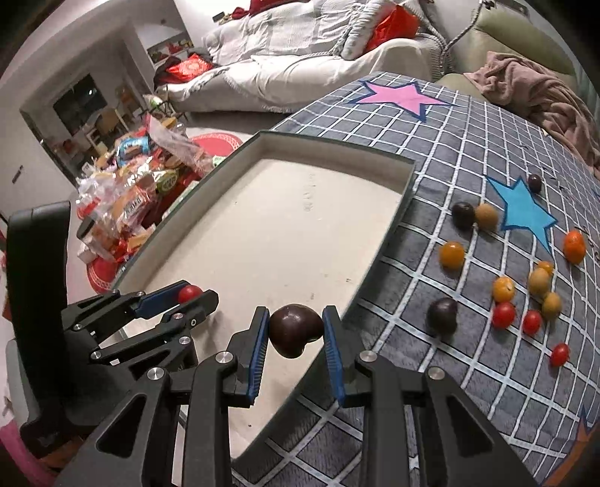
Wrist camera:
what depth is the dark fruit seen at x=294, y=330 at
about 10.4 centimeters

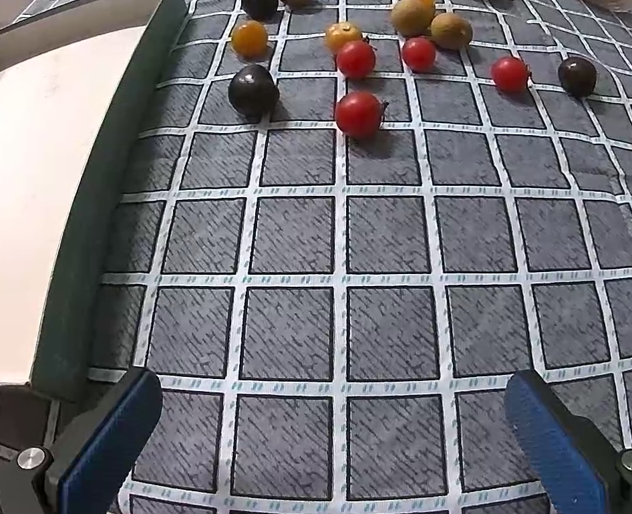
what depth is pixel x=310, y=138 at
about 19.6 centimeters

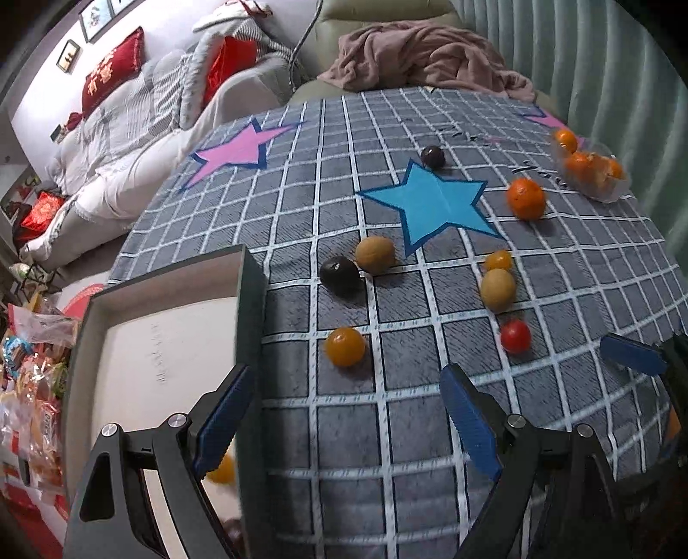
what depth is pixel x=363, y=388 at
about 14.4 centimeters

